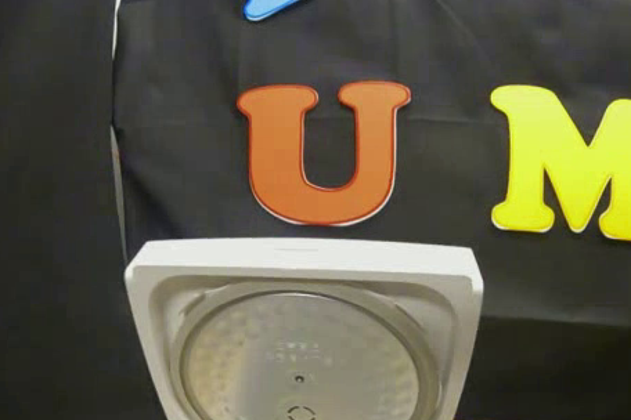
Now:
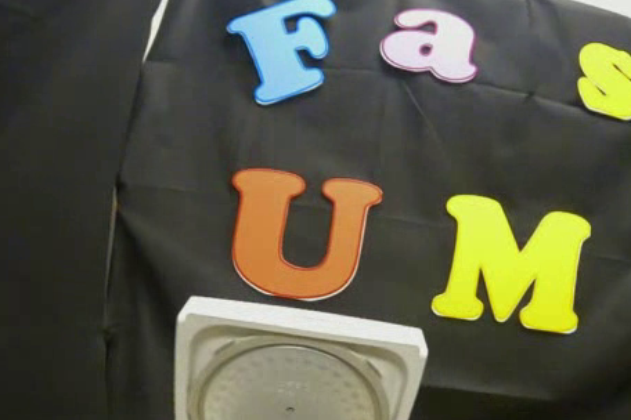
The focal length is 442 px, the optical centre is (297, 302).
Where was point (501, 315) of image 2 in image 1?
[577, 224]
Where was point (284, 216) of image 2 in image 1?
[300, 133]
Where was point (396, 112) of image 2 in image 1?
[409, 5]
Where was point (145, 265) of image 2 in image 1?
[159, 210]
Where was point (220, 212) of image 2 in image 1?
[230, 140]
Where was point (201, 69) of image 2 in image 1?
[181, 0]
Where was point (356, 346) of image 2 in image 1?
[375, 284]
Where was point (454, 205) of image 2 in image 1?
[499, 97]
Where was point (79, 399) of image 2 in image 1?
[119, 368]
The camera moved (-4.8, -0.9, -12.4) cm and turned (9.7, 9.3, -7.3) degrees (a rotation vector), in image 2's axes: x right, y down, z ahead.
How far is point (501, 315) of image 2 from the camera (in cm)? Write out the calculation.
In image 1: (577, 224)
Lens distortion: too large to triangulate
Depth by eye ≈ 83.4 cm
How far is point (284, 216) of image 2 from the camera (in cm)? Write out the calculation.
In image 1: (300, 133)
Lens distortion: too large to triangulate
Depth by eye ≈ 87.9 cm
